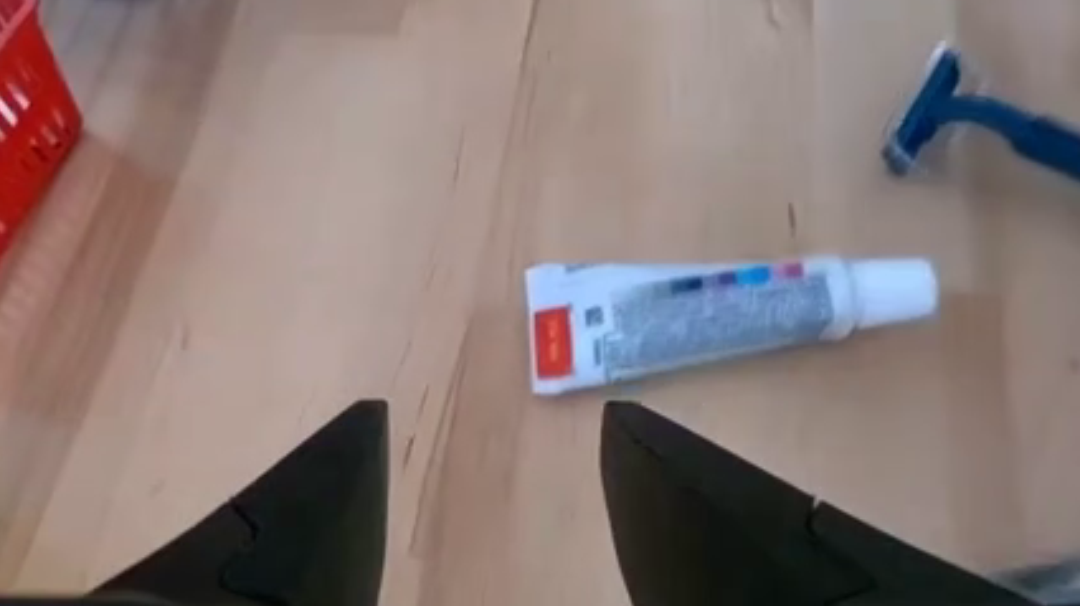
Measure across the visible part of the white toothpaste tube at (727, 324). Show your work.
Real size ≈ 9.9 cm
Opposite edges: (529, 330), (922, 319)
Size in pixels = √((922 − 529)² + (330 − 319)²) = 393 px
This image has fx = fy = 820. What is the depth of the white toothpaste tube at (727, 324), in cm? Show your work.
Distance from the camera = focal length × real size / size in pixels = 820 × 9.9 / 393 = 20.7 cm
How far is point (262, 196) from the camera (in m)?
0.274
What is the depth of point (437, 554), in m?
0.211
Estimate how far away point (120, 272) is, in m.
0.270
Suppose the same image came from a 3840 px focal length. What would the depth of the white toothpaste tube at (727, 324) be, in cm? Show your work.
Distance from the camera = focal length × real size / size in pixels = 3840 × 9.9 / 393 = 96.7 cm
